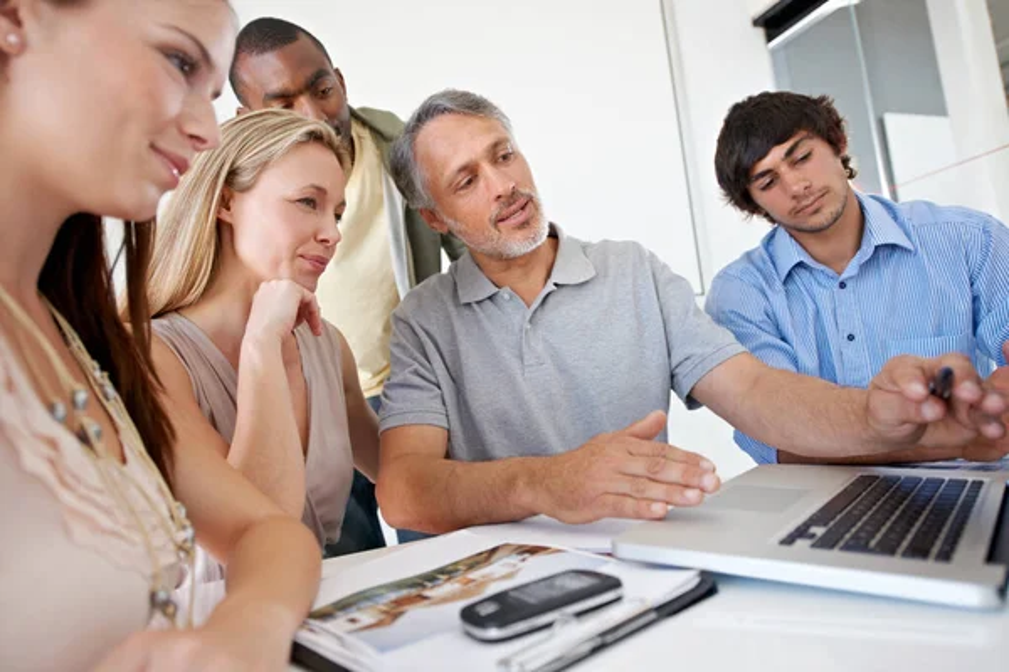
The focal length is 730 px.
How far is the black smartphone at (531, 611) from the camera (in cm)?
53.7
